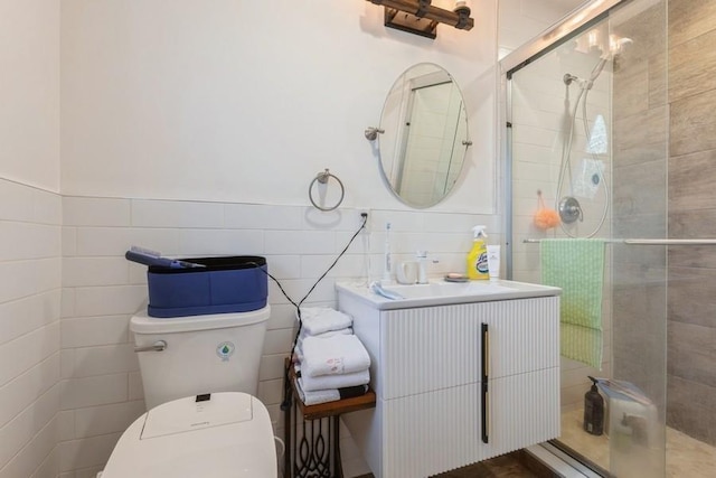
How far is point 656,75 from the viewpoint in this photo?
123cm

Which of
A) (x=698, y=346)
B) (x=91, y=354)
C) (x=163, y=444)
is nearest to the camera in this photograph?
(x=163, y=444)

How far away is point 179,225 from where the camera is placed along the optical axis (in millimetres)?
1094

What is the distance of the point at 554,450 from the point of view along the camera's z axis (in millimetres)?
1367

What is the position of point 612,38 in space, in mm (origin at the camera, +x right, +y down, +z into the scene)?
(1054, -829, 1317)

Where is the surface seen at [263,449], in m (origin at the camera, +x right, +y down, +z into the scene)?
(-0.21, 0.47, 0.71)

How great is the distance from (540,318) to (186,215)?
50.6 inches

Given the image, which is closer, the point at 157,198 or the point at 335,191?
the point at 157,198

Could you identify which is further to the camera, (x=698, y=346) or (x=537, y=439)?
(x=698, y=346)

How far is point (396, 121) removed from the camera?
1396mm

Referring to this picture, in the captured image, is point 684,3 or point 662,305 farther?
point 684,3

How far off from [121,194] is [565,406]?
200 centimetres

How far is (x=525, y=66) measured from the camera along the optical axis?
5.16 ft

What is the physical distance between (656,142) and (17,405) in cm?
218

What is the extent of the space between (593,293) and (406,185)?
0.86 meters

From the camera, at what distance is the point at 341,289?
1222 mm

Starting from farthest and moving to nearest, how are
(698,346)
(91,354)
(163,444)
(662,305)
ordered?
1. (698,346)
2. (662,305)
3. (91,354)
4. (163,444)

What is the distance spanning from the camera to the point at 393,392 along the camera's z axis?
904mm

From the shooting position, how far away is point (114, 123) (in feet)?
3.42

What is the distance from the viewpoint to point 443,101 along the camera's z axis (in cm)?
149

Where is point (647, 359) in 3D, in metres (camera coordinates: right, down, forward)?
(1.13, 0.47, 1.24)

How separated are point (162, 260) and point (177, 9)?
35.2 inches

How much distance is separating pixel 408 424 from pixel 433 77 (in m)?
1.41
